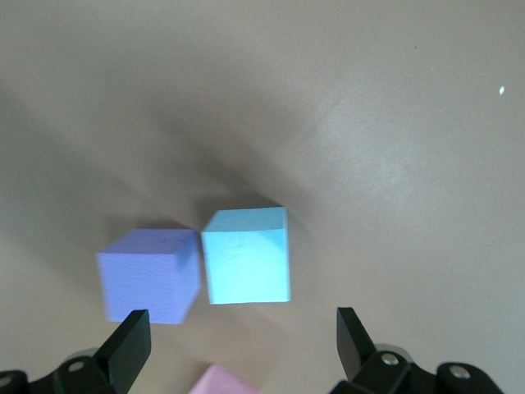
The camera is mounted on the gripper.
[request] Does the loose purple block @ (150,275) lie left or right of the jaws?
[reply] left
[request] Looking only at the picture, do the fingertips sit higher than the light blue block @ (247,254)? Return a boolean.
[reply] false
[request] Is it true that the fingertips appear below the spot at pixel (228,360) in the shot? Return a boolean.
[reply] false
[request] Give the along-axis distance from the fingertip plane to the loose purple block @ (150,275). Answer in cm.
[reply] 8.0 cm
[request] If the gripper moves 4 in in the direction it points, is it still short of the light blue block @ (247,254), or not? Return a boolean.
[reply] false
